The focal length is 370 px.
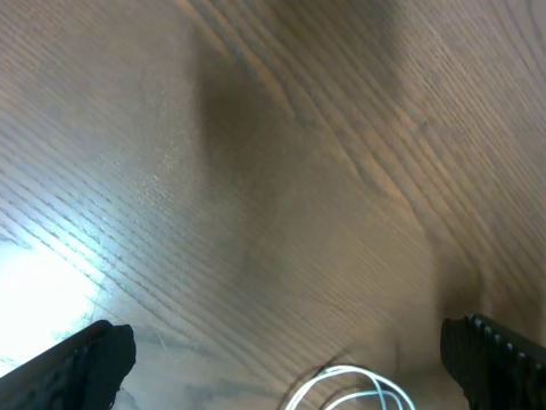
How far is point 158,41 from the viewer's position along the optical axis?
9.78 inches

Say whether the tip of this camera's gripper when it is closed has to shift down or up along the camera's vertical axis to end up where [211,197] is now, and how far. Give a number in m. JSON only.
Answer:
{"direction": "up", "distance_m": 0.039}

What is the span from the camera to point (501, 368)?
0.071 meters

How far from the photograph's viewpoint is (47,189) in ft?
0.795

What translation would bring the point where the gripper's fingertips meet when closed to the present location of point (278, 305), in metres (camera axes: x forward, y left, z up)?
(0.205, -0.002, -0.048)

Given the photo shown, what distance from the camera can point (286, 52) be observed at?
0.274 metres

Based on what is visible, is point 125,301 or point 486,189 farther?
point 486,189

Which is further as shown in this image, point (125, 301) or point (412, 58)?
point (412, 58)

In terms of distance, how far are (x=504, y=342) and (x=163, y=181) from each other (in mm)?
230

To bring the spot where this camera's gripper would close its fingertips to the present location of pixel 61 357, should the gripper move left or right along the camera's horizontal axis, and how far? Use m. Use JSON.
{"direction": "left", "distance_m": 0.042}

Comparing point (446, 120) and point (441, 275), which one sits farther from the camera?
point (441, 275)

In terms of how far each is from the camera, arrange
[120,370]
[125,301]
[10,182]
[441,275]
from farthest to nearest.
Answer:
[441,275] → [125,301] → [10,182] → [120,370]

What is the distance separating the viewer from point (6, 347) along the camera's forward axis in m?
0.248

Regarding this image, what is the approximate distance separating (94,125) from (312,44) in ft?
0.543

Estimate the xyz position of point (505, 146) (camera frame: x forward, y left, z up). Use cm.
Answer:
(34.6, -22.4, 5.6)

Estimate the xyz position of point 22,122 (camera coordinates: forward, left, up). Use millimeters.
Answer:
(233, 156, 51)

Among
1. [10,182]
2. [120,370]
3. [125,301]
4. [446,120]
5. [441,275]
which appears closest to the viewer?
[120,370]

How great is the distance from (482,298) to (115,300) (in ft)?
1.112

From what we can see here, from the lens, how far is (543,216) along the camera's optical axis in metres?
0.373

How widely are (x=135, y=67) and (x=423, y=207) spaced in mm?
258

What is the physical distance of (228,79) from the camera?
26.5 centimetres

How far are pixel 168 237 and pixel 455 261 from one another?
263 millimetres

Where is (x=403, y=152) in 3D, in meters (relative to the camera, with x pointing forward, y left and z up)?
(0.314, -0.112, 0.045)

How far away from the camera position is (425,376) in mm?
355

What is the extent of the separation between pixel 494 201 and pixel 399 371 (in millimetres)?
188

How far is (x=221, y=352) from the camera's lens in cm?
29.1

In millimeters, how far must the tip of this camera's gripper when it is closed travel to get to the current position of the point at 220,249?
189
